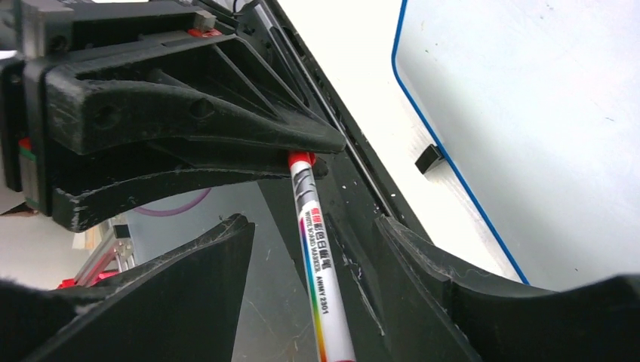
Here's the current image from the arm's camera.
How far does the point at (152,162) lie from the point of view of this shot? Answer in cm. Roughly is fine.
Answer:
Close to 13 centimeters.
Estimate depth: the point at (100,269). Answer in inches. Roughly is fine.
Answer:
Its depth is about 29 inches.
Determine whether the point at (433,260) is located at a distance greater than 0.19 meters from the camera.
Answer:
no
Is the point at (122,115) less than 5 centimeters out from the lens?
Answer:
no
